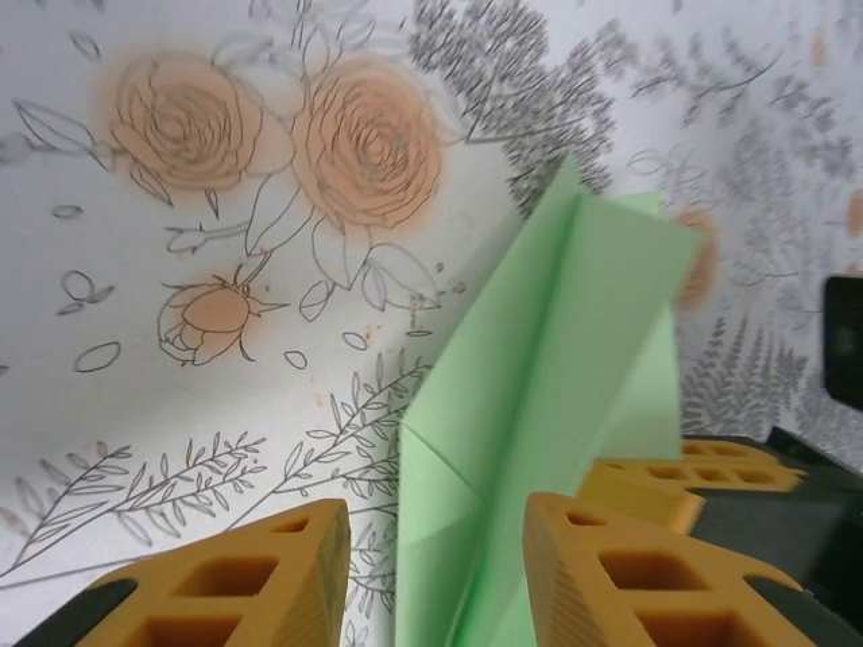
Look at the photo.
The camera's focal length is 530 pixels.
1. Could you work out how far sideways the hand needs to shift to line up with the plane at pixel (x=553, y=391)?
0.033 meters right
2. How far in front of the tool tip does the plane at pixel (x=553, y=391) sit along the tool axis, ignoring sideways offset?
0.055 meters
